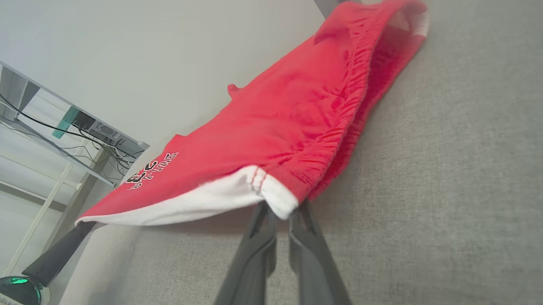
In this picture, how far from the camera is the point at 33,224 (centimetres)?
172 centimetres
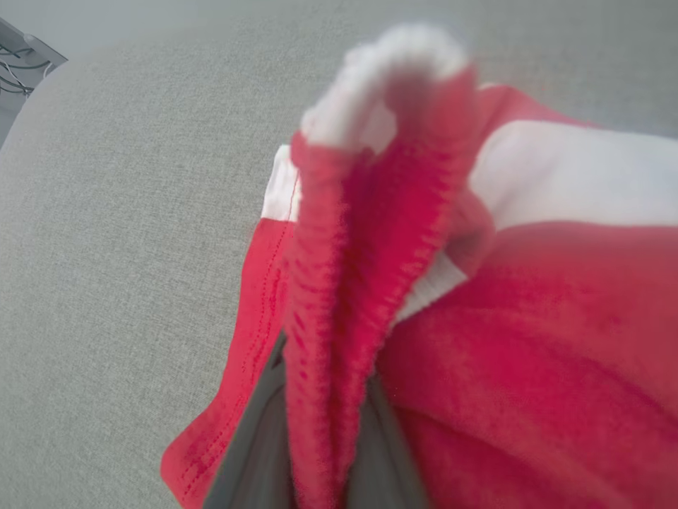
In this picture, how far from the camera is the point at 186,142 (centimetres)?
21 centimetres
